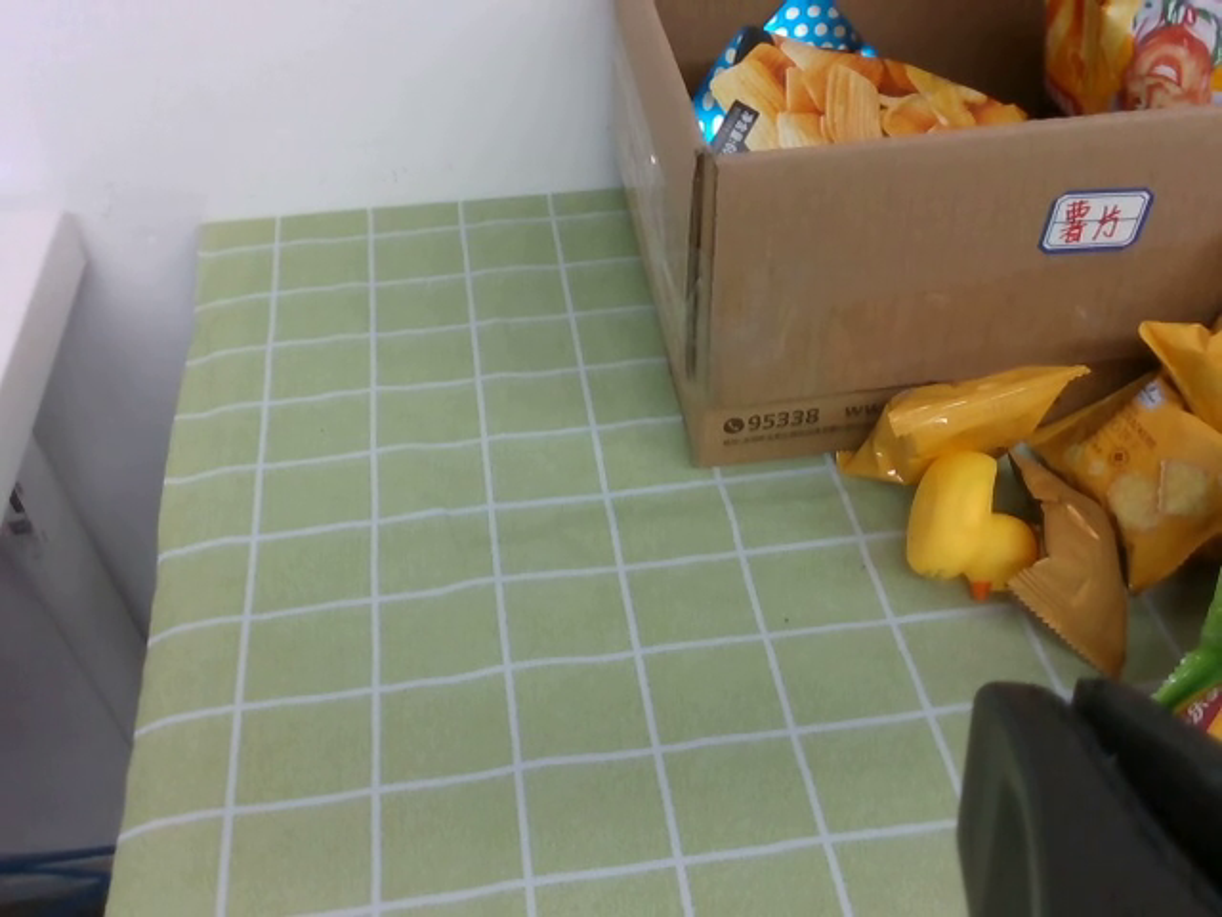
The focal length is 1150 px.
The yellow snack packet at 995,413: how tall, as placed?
About 7 centimeters.
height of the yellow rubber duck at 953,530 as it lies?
About 4 centimeters.
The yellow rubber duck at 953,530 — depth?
About 43 centimeters.
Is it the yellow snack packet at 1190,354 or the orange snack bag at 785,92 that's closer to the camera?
The yellow snack packet.
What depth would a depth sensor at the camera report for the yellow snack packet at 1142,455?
About 44 centimeters.
